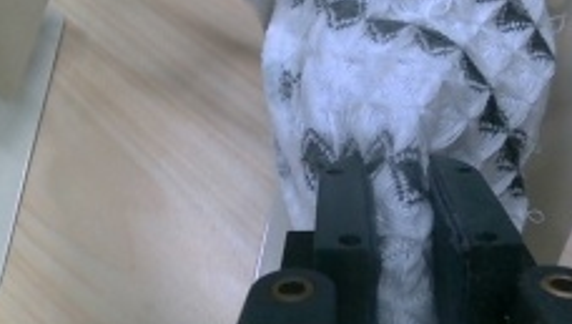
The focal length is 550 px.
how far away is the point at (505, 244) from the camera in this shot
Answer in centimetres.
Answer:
Approx. 7 centimetres
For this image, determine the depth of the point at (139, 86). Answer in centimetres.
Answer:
Approx. 22 centimetres
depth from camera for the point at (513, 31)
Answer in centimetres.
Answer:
Approx. 11 centimetres
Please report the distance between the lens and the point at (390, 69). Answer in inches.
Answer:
Approx. 4 inches
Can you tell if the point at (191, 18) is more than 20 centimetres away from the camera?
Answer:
Yes
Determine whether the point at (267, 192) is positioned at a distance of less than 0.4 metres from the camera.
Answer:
Yes
